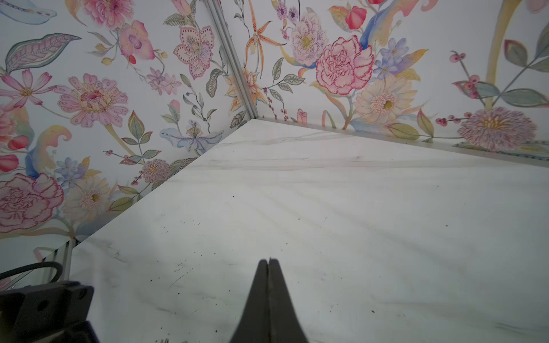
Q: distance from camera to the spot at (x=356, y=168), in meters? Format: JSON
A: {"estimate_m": 0.424}
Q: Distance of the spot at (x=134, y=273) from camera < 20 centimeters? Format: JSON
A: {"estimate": false}
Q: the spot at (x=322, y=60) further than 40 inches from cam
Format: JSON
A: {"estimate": false}
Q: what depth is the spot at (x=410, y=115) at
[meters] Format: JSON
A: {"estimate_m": 0.432}
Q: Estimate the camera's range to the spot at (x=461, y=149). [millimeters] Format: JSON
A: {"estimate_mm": 390}
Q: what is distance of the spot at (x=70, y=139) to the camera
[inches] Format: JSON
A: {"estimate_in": 21.0}
